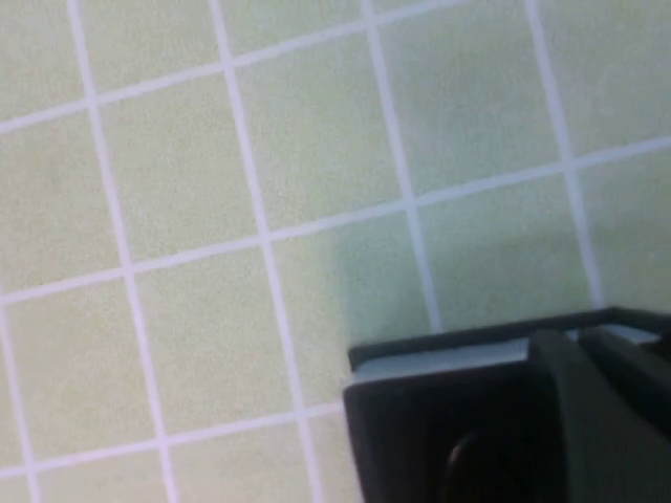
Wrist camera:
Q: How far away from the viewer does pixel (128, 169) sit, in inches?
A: 6.9 inches
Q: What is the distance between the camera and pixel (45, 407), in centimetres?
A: 17.7 centimetres
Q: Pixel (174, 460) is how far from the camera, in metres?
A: 0.171 metres
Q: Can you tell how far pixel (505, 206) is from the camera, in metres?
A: 0.160 metres
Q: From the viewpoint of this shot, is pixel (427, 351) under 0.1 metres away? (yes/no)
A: no
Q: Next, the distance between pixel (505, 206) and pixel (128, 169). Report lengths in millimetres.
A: 101 millimetres
